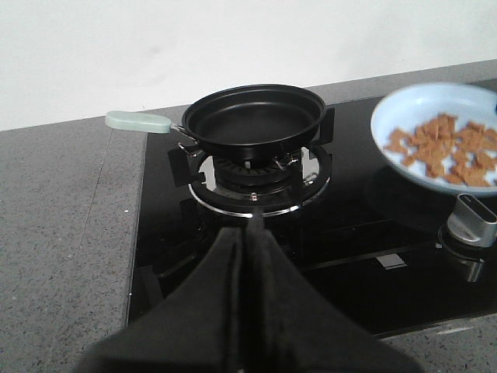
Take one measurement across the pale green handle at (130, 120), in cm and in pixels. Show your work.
Real size ~ 6.4 cm
Edges: (105, 118), (171, 125)
Size in pixels = sqrt((171 - 105)**2 + (125 - 118)**2) = 66 px
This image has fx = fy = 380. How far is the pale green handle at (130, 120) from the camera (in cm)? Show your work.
Distance from the camera = focal length * real size / size in pixels = 380 * 6.4 / 66 = 36.8 cm
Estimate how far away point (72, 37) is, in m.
0.611
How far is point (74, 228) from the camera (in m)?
0.429
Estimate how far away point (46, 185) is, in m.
0.509
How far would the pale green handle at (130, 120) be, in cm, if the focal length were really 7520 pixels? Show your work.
Distance from the camera = focal length * real size / size in pixels = 7520 * 6.4 / 66 = 729.2 cm
